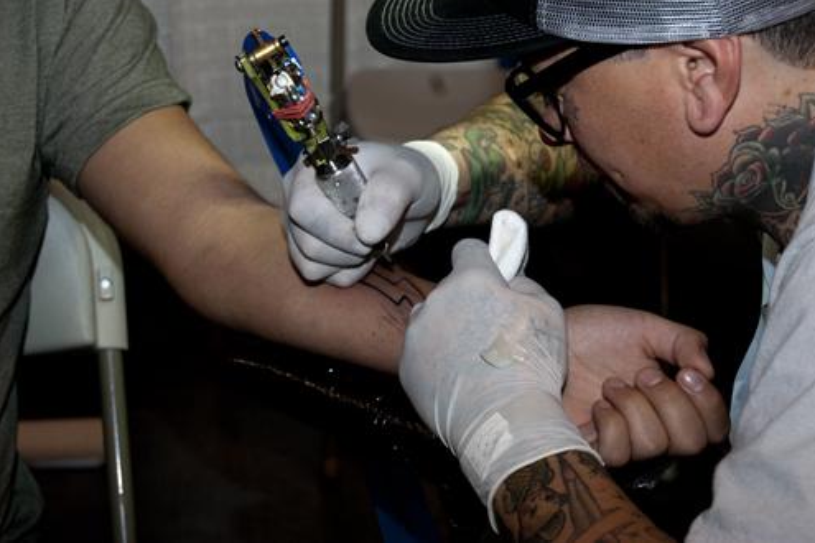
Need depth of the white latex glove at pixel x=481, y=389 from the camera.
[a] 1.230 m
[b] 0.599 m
[a] 1.230 m
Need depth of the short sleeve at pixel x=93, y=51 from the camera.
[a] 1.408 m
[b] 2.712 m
[a] 1.408 m
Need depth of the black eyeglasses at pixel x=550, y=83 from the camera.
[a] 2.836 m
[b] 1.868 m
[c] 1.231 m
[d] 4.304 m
[c] 1.231 m
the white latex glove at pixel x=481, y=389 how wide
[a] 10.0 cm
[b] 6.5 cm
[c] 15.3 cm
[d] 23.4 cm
[a] 10.0 cm
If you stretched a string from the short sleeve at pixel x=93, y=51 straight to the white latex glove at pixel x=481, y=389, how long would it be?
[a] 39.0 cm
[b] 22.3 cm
[a] 39.0 cm
